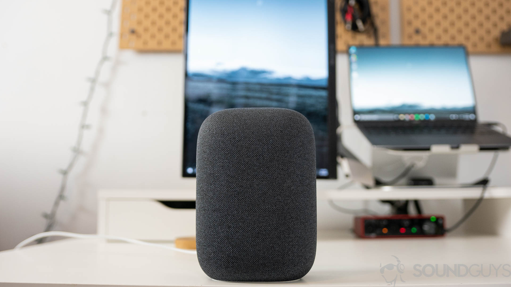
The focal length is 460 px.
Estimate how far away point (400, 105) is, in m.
0.874
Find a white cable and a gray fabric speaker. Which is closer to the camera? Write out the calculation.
White cable: at (95, 236), depth ≈ 65.3 cm
Gray fabric speaker: at (255, 195), depth ≈ 45.5 cm
Depths: 45.5 < 65.3
Answer: gray fabric speaker
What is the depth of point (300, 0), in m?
0.836
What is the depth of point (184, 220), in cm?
74.3
